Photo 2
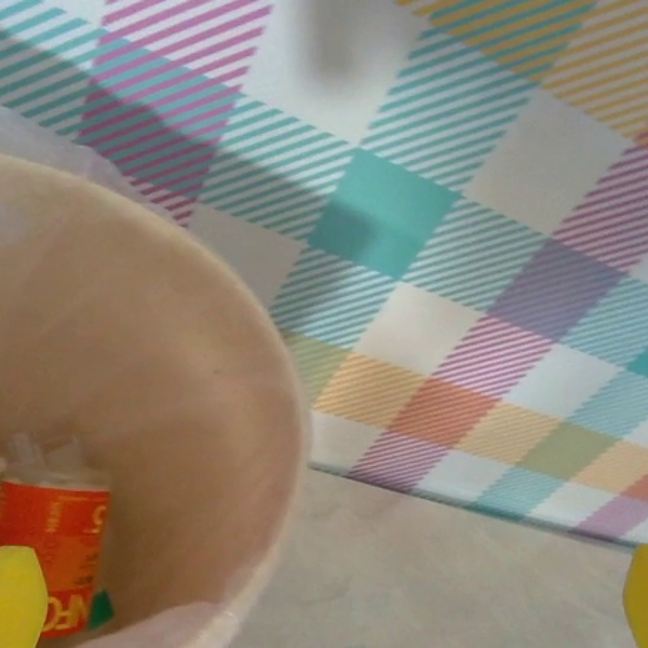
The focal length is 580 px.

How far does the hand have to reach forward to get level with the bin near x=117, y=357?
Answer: 24.4 centimeters
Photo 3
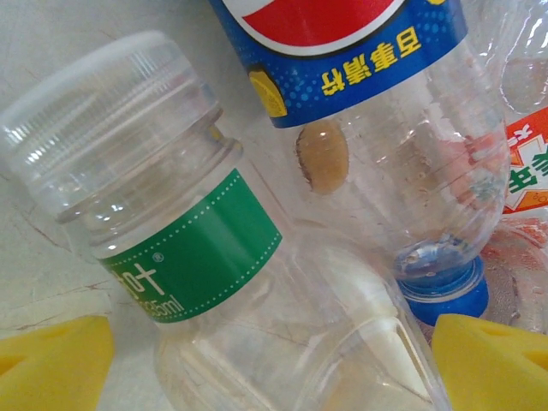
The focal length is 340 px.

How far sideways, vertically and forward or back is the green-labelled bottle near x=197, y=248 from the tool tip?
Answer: left: 1.4 centimeters, up: 3.9 centimeters, back: 1.7 centimeters
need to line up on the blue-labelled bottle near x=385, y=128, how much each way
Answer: right: 2.7 centimeters, up: 5.4 centimeters
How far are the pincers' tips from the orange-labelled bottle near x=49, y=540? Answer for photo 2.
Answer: 26.2 centimeters
